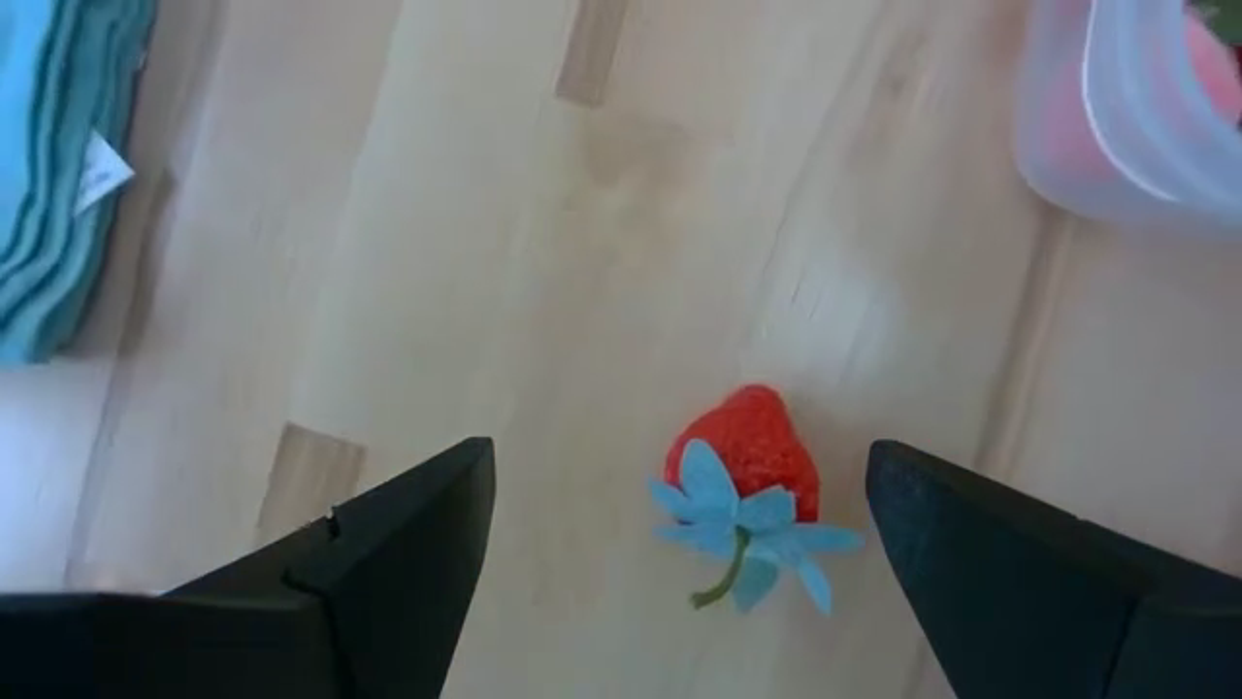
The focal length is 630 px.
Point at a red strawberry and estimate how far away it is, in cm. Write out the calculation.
Position in the image: (744, 428)
Edges: (740, 494), (770, 390)
Apparent size = sqrt((770 - 740)^2 + (494 - 390)^2) = 108 px
Real size: about 2.5 cm
Depth = focal length * real size / apparent size = 630 * 2.5 / 108 = 14.6 cm
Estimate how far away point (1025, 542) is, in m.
0.070
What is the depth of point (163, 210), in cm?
17.5
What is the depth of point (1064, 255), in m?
0.152
